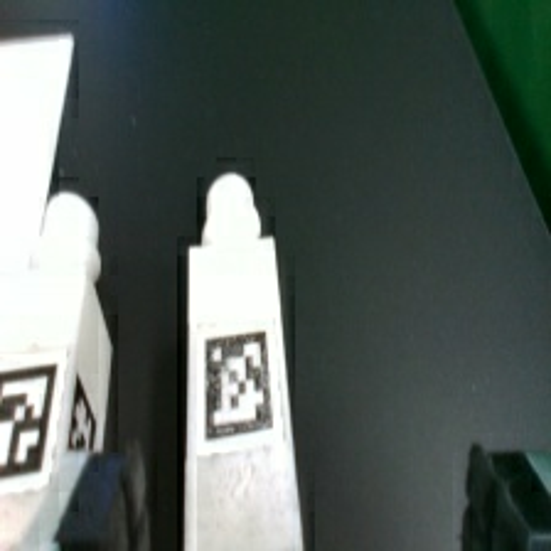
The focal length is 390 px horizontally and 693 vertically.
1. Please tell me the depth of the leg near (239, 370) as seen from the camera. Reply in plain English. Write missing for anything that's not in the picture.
Along the camera's viewing axis, the leg near (239, 370) is 4.6 in out.
